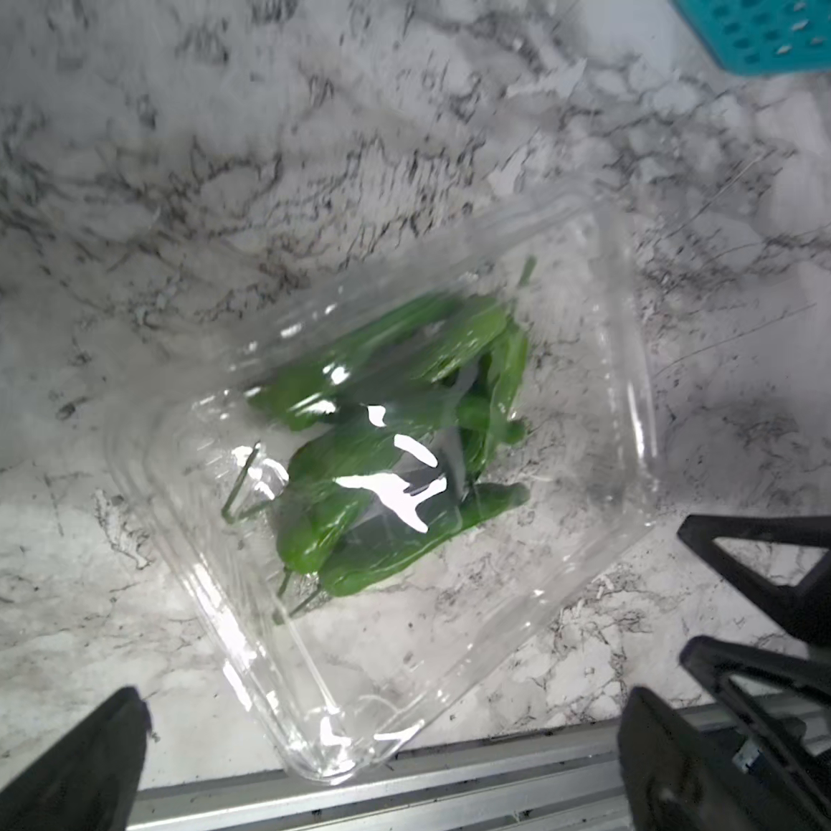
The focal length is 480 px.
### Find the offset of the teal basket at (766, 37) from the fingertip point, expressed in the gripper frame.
The fingertips need to go 18.0 cm to the right, 14.2 cm up and 21.0 cm forward.

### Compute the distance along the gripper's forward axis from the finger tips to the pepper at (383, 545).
Estimated 8.3 cm.

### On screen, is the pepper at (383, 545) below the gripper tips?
No.

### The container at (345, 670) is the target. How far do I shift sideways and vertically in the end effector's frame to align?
The in-plane displacement from the gripper axis to the container at (345, 670) amounts to 1.1 cm to the left and 10.2 cm down.

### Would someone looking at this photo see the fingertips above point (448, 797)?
Yes.

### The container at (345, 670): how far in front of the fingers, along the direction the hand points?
9.0 cm more.

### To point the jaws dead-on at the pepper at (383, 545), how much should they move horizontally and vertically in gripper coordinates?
The alignment correction needed for the pepper at (383, 545) in the gripper frame is 0.5 cm to the right and 2.8 cm down.

